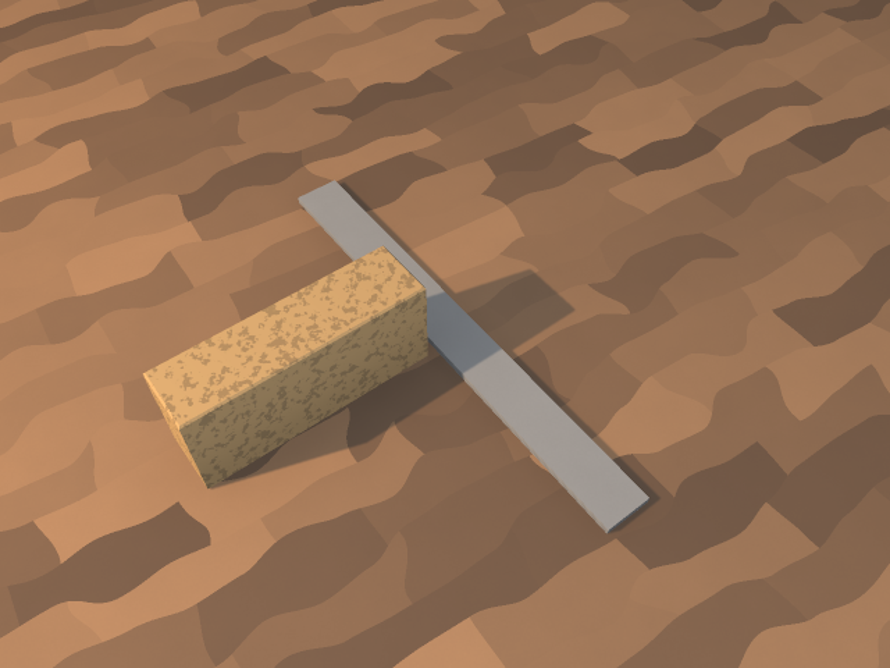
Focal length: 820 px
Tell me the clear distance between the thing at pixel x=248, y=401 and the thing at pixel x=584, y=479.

5 mm

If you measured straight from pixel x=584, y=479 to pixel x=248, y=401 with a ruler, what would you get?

128 mm

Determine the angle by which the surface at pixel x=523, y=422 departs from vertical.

90 deg

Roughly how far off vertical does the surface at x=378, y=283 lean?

90 deg

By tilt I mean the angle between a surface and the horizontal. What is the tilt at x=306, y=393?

90 deg

